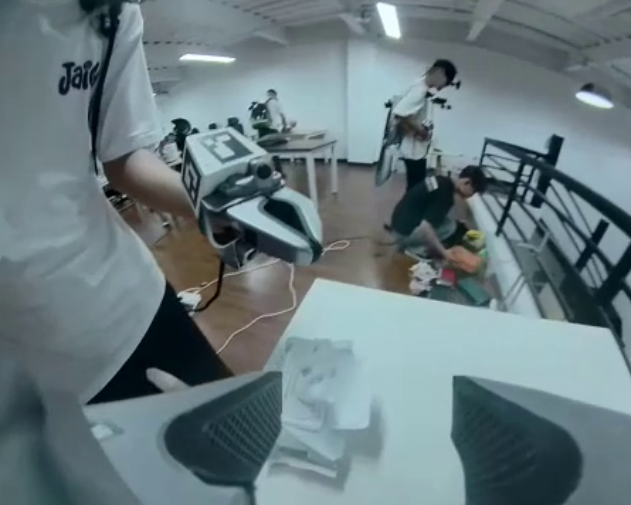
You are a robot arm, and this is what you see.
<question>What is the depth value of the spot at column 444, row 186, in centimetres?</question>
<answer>131.1 cm</answer>
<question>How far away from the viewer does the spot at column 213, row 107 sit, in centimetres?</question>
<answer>490.0 cm</answer>
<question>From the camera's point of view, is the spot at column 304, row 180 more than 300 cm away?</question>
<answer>yes</answer>
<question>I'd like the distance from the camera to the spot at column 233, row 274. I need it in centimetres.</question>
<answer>182.1 cm</answer>
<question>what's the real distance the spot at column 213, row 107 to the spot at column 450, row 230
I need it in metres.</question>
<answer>6.139 m</answer>
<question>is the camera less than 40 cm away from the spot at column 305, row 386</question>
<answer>yes</answer>
